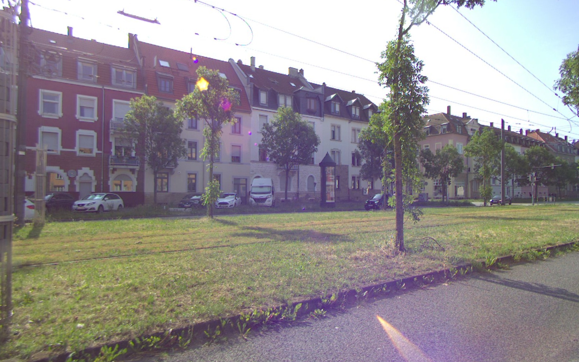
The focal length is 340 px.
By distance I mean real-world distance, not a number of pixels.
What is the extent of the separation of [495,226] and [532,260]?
13.3 feet

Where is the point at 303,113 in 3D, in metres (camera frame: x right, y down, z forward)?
(1.93, -8.71, 45.51)

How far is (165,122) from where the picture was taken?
25811mm

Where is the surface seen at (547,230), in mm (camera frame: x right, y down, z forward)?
(7664, 1400, 10172)

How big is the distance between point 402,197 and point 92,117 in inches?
1282

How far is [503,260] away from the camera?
6572mm

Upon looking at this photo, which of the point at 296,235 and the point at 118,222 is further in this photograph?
the point at 118,222

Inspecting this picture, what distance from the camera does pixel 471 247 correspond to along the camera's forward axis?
24.2 ft

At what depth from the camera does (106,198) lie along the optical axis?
23.1 metres

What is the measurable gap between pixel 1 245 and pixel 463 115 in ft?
277

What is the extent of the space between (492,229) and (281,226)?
263 inches

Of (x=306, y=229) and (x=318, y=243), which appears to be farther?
(x=306, y=229)

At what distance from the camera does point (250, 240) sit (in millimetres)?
8761

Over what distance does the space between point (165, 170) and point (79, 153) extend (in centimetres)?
784

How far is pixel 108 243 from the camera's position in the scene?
8.48 m

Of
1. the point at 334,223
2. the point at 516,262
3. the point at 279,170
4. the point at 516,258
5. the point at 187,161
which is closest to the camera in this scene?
the point at 516,262

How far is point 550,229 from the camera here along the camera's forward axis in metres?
10.3

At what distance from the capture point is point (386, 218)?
15094 millimetres

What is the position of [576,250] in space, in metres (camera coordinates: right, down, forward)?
(6.78, 1.57, 8.10)

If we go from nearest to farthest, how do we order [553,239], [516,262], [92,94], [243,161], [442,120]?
[516,262] < [553,239] < [92,94] < [243,161] < [442,120]

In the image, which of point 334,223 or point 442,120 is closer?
point 334,223

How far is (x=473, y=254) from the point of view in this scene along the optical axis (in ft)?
22.0

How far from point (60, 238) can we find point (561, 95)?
20.3 meters
